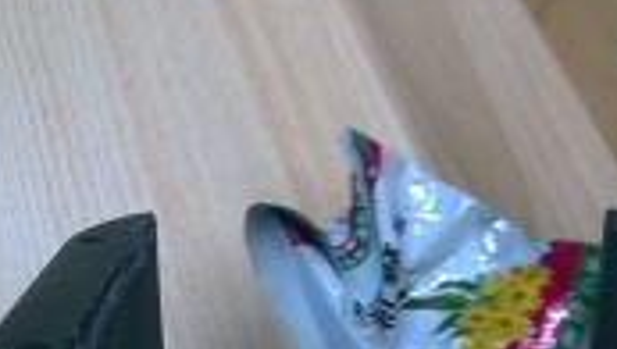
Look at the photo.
So how far away from us is the point at (44, 58) in this picture? Use a full sentence.
Answer:
Relative to the camera, the point at (44, 58) sits at a depth of 6.9 in.
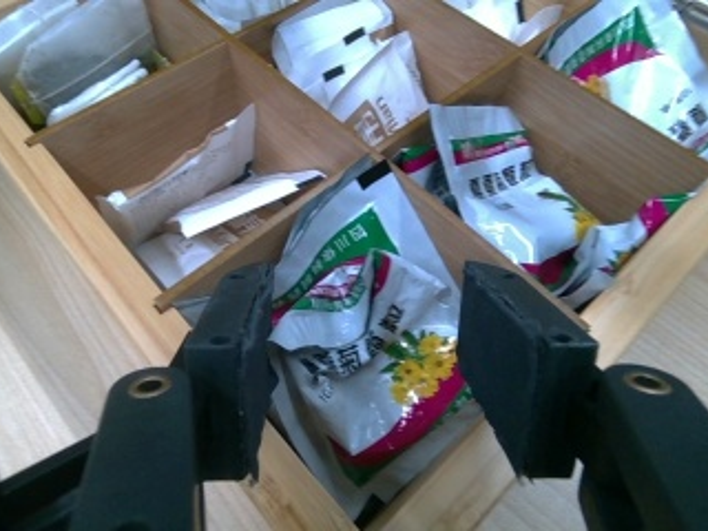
So how far away from us is the tea sachet located at (379, 355) in this picture? Use a full sentence.
Answer:
Relative to the camera, the tea sachet located at (379, 355) sits at a depth of 4.7 in.
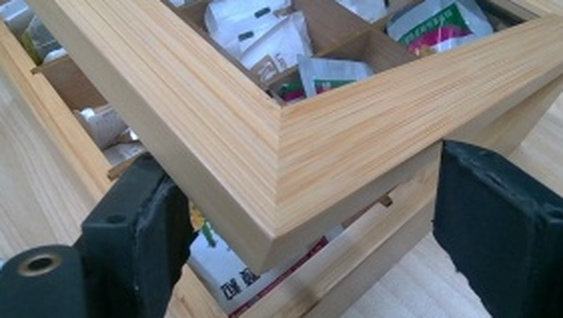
So how far away from us is the lid located at (183, 91) in this picture? Use a full sentence.
Answer:
Relative to the camera, the lid located at (183, 91) sits at a depth of 3.5 in.
